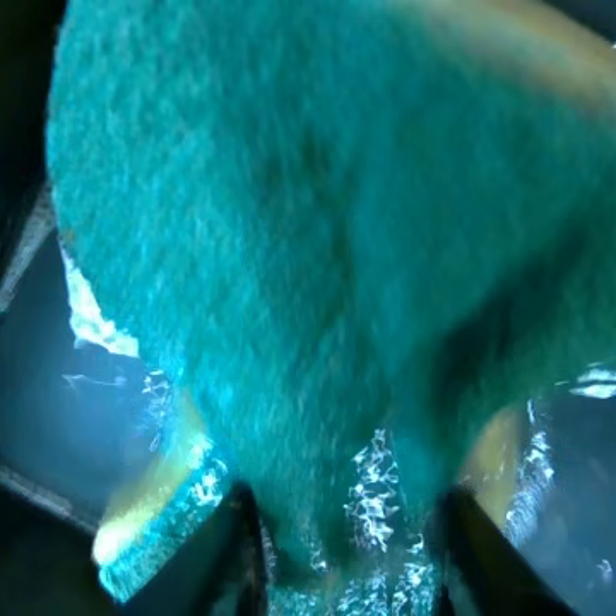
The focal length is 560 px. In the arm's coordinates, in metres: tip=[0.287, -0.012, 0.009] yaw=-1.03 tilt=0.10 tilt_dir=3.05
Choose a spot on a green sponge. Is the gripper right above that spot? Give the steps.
Green sponge: at (408, 207)
Going straight down, the gripper lands at: (344, 506)
Gap right in the image ~ 0.008 m
Gap up in the image ~ 0.051 m
Image right, in the arm's axes = (cos(yaw), sin(yaw)) = (cos(-1.03), sin(-1.03)) = (0.515, -0.857)
Image up, in the arm's axes = (-sin(yaw), cos(yaw)) = (0.857, 0.515)
Move = gap right * image right + gap up * image up = 0.008 * (0.515, -0.857) + 0.051 * (0.857, 0.515) = (0.048, 0.019) m
Goal = tip + move = (0.287, -0.012) + (0.048, 0.019) = (0.335, 0.007) m
Length of the move = sqrt(0.048**2 + 0.019**2) = 0.052 m
Lined up (within 0.02 m)? 0.052 >= 0.02, so no
